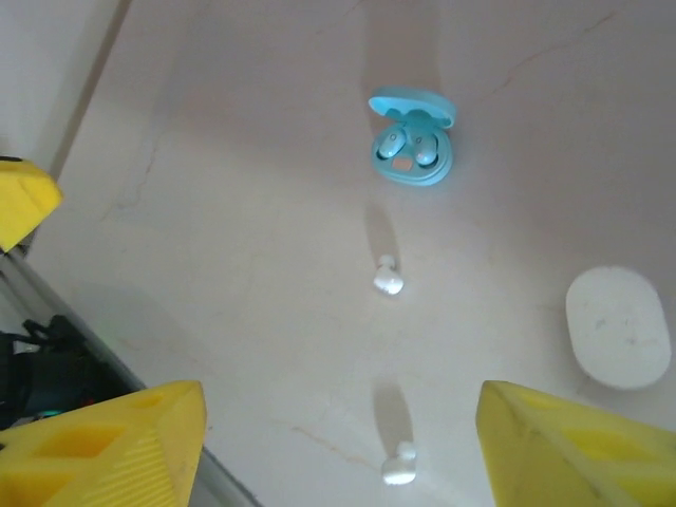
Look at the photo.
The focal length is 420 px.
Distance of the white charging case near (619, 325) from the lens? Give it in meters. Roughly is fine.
approx. 0.20 m

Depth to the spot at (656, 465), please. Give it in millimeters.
approx. 59 mm

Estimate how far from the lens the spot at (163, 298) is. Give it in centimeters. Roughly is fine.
approx. 41 cm

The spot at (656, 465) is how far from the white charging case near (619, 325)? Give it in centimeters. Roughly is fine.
approx. 16 cm

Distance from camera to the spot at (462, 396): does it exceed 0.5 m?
no

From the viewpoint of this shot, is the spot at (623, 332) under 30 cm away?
yes

